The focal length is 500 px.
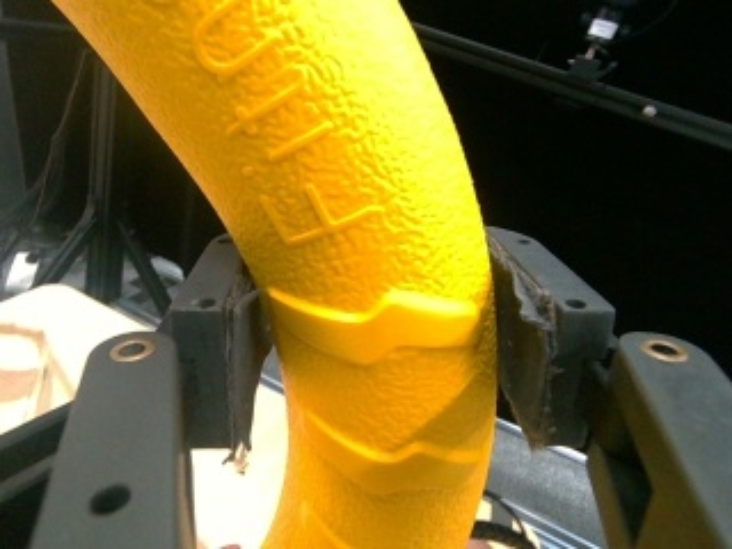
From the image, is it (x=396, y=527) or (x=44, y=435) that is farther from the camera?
(x=396, y=527)

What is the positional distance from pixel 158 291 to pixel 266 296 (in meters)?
1.63

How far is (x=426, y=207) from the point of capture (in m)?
0.08

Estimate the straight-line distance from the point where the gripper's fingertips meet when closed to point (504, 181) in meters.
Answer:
1.05

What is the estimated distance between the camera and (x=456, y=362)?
88 millimetres

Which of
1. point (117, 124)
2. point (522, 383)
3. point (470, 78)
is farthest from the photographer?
point (117, 124)

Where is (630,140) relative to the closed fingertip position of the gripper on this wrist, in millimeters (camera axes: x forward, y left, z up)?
(872, -508, 253)

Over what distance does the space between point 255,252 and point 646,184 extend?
109.6 cm

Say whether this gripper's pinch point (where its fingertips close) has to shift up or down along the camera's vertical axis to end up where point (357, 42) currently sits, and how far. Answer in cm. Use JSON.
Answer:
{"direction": "up", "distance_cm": 2.9}

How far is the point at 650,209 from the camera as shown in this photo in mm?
1020

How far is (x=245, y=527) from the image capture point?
391 millimetres

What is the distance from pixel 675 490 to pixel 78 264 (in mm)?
1800

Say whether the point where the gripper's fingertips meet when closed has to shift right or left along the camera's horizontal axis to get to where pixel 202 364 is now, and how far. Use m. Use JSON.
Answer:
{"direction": "left", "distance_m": 0.025}

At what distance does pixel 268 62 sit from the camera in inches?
2.75

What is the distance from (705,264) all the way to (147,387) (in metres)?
1.19

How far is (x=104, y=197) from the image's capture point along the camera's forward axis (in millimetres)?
1437

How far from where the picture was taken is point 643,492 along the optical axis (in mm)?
70

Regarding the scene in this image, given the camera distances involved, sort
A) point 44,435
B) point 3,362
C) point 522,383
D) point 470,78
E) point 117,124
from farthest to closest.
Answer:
point 117,124 > point 470,78 > point 3,362 > point 522,383 > point 44,435

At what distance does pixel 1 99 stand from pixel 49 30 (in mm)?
538

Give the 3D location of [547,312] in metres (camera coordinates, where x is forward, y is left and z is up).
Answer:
(0.084, -0.030, -0.006)

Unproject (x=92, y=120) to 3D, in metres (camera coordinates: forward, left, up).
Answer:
(1.386, 0.791, 0.447)

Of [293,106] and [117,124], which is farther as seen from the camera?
[117,124]

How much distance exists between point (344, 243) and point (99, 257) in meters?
1.66

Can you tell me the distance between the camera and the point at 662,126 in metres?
0.93

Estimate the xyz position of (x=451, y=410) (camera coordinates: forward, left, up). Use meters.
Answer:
(0.090, -0.015, -0.024)

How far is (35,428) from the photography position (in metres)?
0.07

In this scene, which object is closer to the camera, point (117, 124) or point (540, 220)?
point (540, 220)
